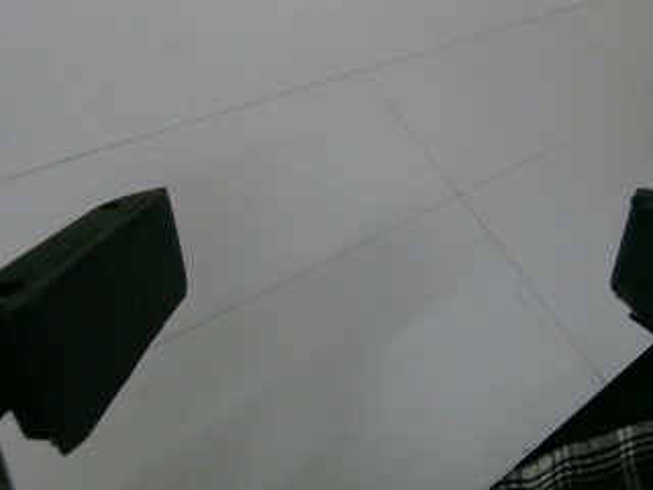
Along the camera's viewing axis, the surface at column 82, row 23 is 239 mm out.
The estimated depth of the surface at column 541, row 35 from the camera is 288 mm.
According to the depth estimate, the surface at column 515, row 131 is 243 mm from the camera.
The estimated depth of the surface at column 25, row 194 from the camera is 189 mm.
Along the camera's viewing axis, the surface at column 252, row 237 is 193 mm out.
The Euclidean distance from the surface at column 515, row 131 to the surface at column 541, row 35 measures 98 mm.
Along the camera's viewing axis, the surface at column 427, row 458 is 159 mm out.
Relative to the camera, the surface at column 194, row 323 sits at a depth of 173 mm.
